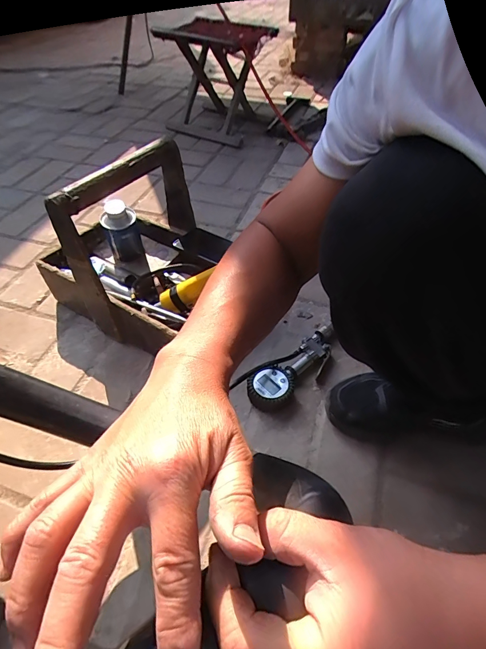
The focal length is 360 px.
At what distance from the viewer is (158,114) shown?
4.479 ft

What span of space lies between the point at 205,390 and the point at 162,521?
7.7cm

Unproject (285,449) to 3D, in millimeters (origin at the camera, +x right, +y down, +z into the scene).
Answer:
(63, 186, 532)

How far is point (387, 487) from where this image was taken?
1.639 feet

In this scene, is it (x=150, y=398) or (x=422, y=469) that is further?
(x=422, y=469)

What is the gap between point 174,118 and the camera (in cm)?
131.9

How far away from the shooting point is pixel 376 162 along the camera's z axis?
0.852 ft

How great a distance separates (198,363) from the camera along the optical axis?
9.28 inches

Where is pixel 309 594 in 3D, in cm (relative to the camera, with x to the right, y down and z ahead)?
(3.2, 13.0, 17.2)

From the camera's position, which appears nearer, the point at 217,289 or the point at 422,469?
the point at 217,289

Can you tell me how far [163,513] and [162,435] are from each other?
0.04m

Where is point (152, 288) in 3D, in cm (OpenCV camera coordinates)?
(-17.6, -7.0, 69.1)

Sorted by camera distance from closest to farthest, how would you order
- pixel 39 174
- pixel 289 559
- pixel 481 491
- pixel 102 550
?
pixel 102 550 < pixel 289 559 < pixel 481 491 < pixel 39 174

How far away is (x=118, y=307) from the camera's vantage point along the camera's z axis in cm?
58.3

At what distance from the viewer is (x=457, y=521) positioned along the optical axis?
47.2 centimetres

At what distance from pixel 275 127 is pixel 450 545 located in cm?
128.4

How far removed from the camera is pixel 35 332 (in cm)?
67.7

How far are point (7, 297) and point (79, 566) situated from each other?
0.74 metres

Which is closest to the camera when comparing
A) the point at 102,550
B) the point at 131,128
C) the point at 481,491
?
the point at 102,550

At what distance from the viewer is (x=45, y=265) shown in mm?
654

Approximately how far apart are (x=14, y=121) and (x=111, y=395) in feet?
3.98

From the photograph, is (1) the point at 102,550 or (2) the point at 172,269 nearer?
(1) the point at 102,550

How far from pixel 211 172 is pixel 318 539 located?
1087mm
